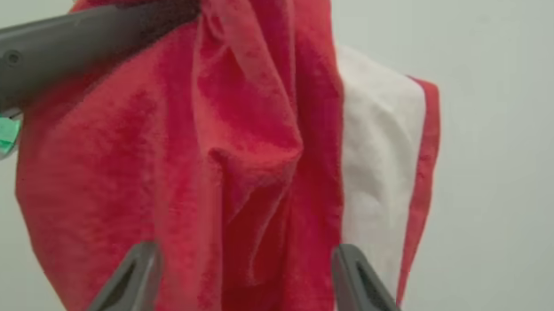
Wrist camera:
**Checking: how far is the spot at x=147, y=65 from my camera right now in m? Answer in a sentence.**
The estimated depth of the spot at x=147, y=65 from the camera is 0.153 meters.

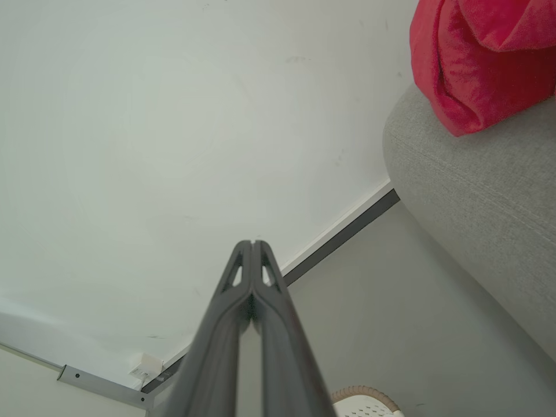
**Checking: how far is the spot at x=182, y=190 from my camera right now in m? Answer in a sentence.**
The estimated depth of the spot at x=182, y=190 from the camera is 0.665 meters.

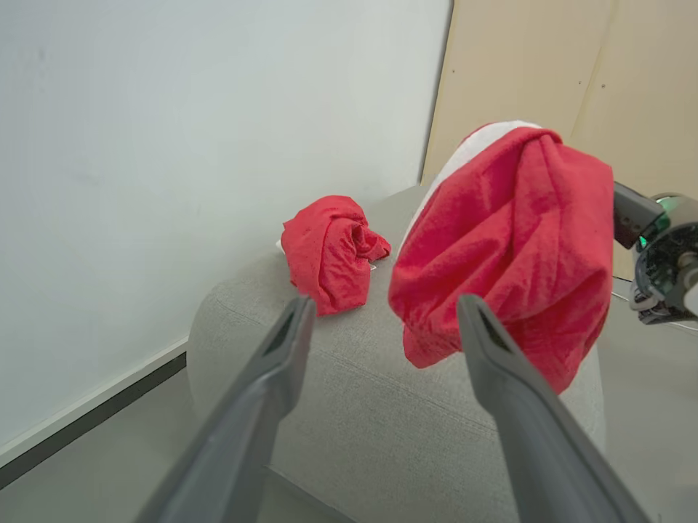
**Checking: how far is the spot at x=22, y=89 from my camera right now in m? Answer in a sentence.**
The estimated depth of the spot at x=22, y=89 from the camera is 0.444 meters.

